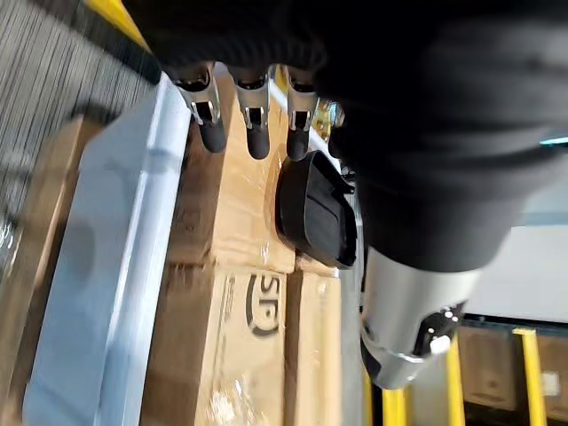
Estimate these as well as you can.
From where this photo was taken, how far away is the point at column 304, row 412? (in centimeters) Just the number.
35.0
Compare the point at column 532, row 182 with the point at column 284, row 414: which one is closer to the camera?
point at column 532, row 182
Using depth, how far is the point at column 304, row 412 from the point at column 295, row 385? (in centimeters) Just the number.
4.0
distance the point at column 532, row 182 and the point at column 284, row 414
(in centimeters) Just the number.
37.3
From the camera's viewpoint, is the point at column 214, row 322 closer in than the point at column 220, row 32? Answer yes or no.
No
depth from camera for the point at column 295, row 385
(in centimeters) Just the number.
34.4
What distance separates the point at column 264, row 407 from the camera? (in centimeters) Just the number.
30.2
